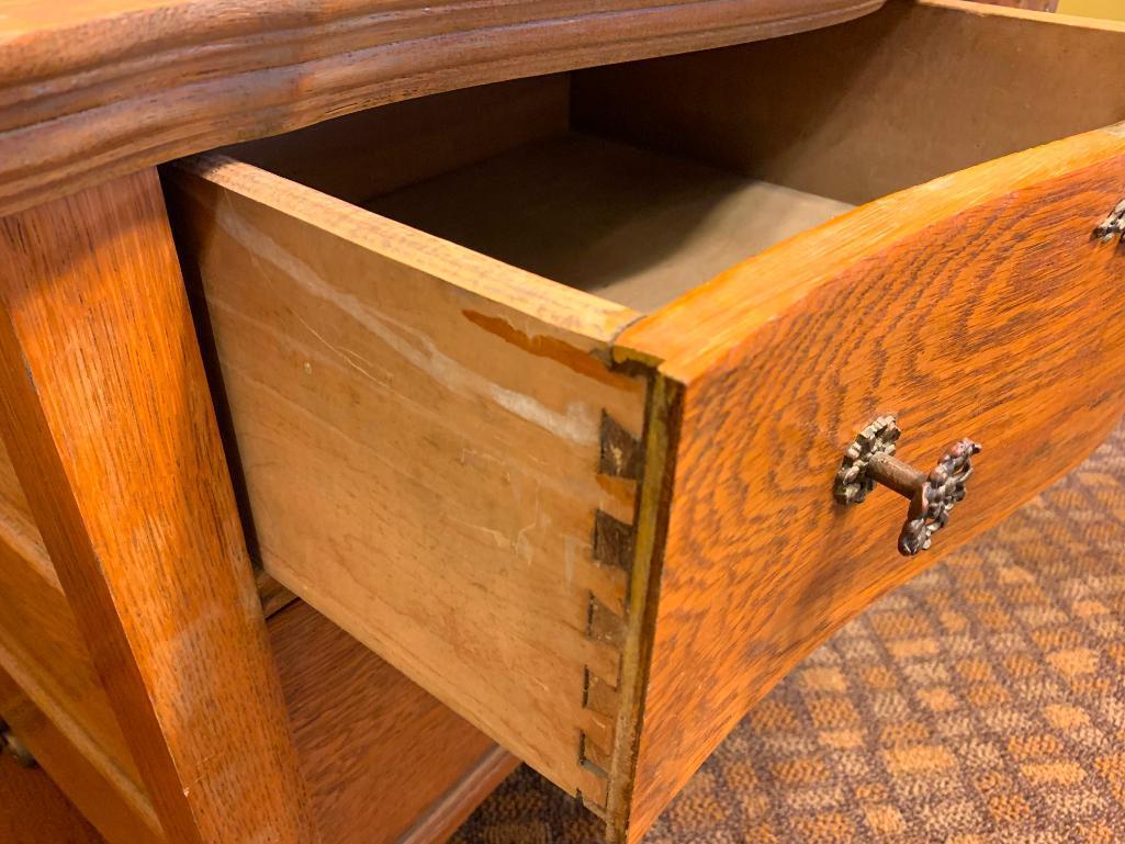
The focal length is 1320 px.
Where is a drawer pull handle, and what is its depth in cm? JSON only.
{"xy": [906, 481], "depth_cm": 40.6}
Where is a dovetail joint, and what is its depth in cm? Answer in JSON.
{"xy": [609, 618], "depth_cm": 37.7}
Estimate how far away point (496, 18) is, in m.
0.460
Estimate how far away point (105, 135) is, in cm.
38.2
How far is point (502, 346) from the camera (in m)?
0.360
